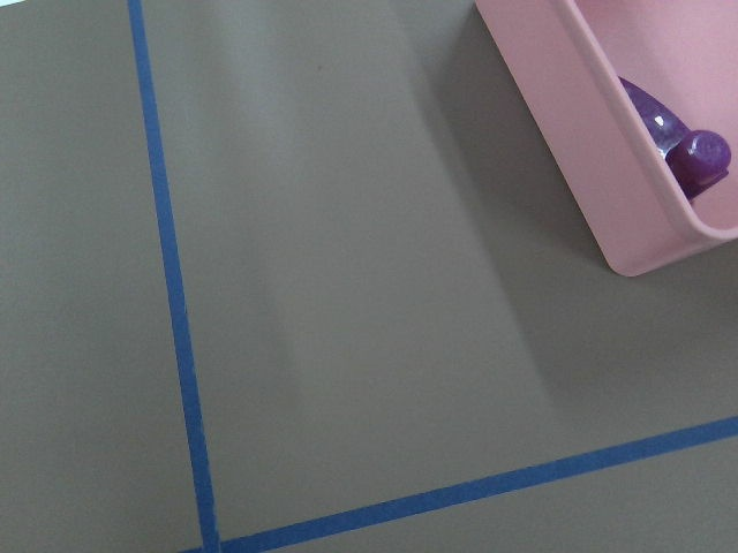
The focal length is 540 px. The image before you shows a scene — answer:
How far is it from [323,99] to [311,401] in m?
0.198

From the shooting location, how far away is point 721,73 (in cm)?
34.7

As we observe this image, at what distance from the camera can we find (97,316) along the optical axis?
33.1cm

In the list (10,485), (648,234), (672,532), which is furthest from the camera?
(10,485)

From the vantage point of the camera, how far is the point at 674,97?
34.5 centimetres

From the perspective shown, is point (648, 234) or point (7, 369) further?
point (7, 369)

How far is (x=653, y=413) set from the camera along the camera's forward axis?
299mm

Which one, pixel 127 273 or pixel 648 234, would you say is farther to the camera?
pixel 127 273

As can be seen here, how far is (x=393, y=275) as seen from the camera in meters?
0.327

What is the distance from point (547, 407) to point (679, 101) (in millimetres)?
215

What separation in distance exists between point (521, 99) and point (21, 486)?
38.7 centimetres

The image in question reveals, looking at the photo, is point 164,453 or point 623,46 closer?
point 164,453

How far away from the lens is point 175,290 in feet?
1.092

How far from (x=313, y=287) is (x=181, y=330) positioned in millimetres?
84

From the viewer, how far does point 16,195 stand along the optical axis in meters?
0.355

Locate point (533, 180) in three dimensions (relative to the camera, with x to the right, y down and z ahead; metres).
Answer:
(0.103, -0.063, 0.338)

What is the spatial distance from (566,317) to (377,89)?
0.629ft

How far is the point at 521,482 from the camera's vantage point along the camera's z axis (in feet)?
0.962

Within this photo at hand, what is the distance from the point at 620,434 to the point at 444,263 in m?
0.138

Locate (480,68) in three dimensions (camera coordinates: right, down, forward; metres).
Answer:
(0.074, -0.142, 0.360)

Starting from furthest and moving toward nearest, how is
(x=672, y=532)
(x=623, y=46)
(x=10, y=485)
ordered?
(x=623, y=46) → (x=10, y=485) → (x=672, y=532)

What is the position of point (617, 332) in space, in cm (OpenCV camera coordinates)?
(14.4, 3.1, 31.1)

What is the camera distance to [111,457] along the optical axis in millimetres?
309
